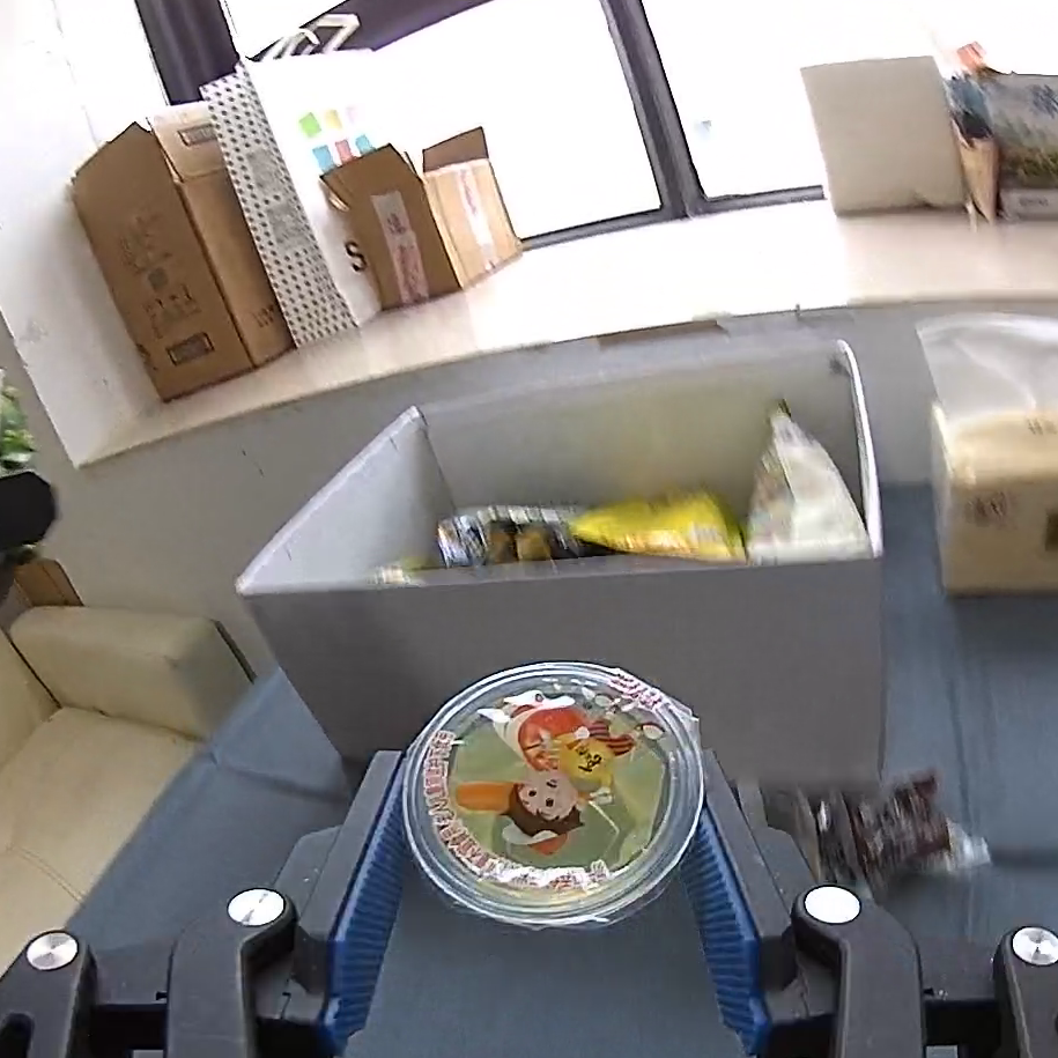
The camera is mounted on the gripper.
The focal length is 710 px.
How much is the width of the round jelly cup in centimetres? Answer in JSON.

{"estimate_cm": 4.7}

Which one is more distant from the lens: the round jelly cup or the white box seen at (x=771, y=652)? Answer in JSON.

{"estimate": "white box"}

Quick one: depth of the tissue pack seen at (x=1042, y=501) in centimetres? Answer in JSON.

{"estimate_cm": 28.6}

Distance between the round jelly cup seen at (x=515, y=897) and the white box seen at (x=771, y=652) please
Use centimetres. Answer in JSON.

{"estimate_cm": 17.1}

